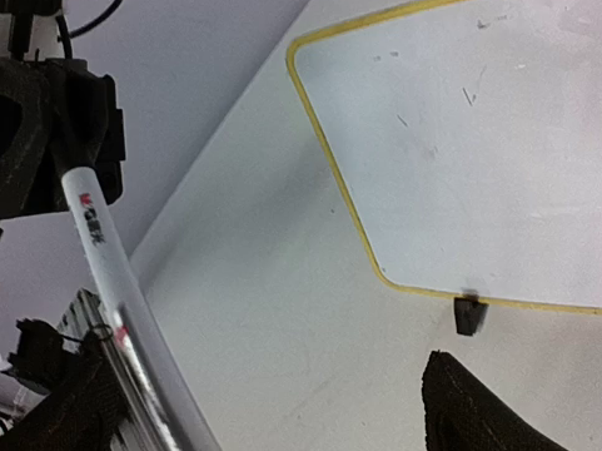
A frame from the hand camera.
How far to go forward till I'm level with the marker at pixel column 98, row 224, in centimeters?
2.1 cm

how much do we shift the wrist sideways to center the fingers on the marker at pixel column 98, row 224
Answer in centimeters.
left by 4.4 cm

